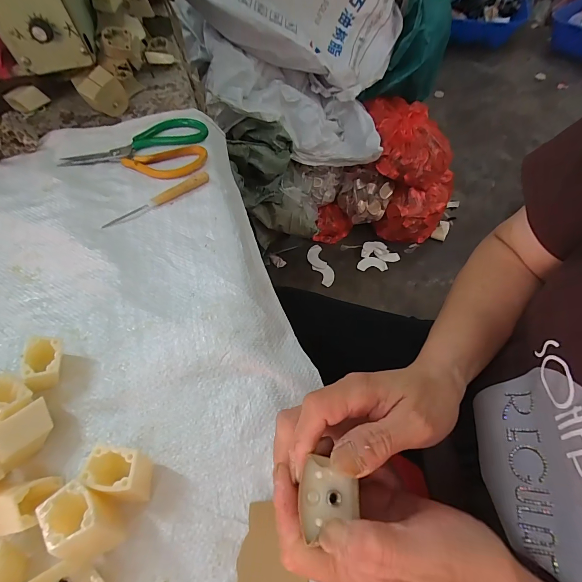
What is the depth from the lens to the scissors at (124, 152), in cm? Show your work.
Edge pixels: (61, 158), (207, 157)
Real span across the view ≈ 19.5 cm
Span in the image = √((207 - 61)² + (158 - 157)²) = 146 px
Focal length ≈ 320 px
Depth = focal length × real span / span in the image = 320 × 19.5 / 146 = 42.7 cm
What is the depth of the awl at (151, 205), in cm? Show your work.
Edge pixels: (104, 228), (207, 173)
Real span across the view ≈ 13.9 cm
Span in the image = √((207 - 104)² + (228 - 173)²) = 117 px
Depth = focal length × real span / span in the image = 320 × 13.9 / 117 = 38.0 cm
